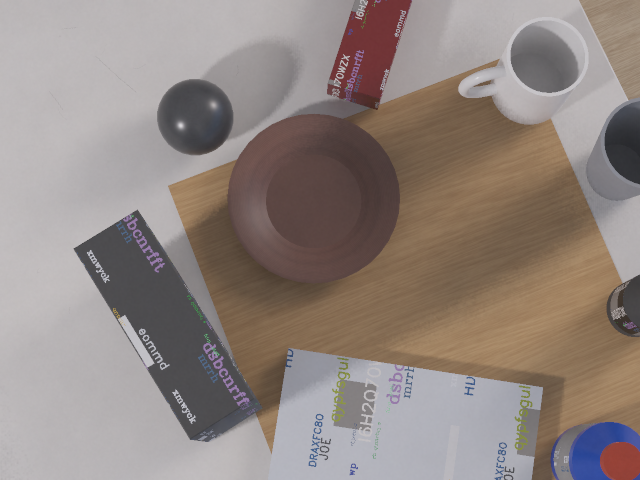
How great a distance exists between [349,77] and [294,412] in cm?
29.4

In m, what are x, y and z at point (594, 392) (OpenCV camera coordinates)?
(0.239, 0.133, 1.152)

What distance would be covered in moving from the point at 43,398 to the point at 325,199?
0.300 metres

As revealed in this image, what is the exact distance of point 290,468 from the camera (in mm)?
1123

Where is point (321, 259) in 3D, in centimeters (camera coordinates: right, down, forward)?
(0.1, 1.7, 115.7)

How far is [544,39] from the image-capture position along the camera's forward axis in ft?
3.788

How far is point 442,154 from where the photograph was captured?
1.184m

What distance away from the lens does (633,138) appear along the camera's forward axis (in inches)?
45.81

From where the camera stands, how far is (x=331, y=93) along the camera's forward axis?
1183mm

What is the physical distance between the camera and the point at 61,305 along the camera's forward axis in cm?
115.8

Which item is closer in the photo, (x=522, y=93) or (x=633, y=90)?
(x=522, y=93)

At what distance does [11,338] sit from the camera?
45.38 inches

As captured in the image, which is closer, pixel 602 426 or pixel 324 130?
pixel 602 426

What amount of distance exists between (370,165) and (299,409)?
0.731 feet

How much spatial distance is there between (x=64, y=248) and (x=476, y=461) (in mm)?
404

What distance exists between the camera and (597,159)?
3.626 ft

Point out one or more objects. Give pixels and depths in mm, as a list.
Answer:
- ball (195,117): 1119 mm
- box (167,328): 953 mm
